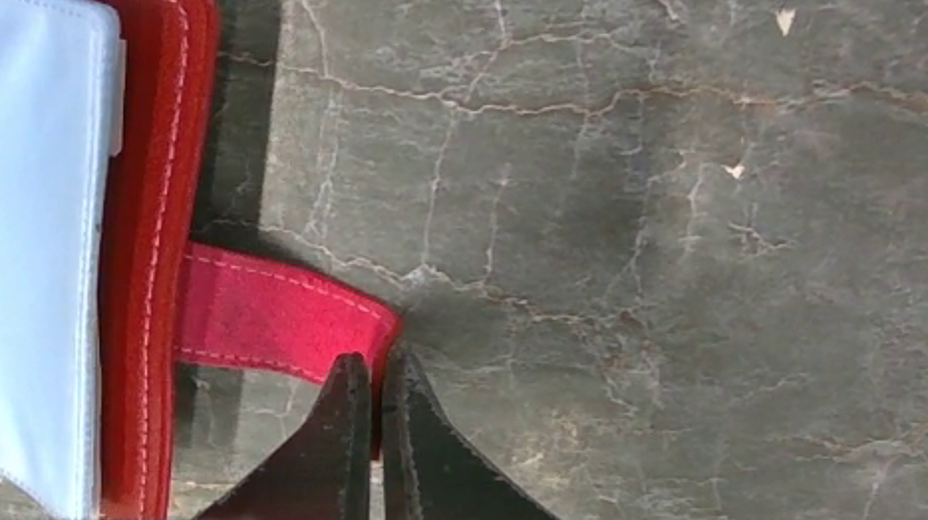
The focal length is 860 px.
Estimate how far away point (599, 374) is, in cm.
15.4
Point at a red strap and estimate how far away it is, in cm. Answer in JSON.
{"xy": [267, 316], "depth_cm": 16.0}
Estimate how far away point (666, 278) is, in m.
0.15
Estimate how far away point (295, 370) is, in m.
0.16
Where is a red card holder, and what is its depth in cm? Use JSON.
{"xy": [203, 306], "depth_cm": 16.1}
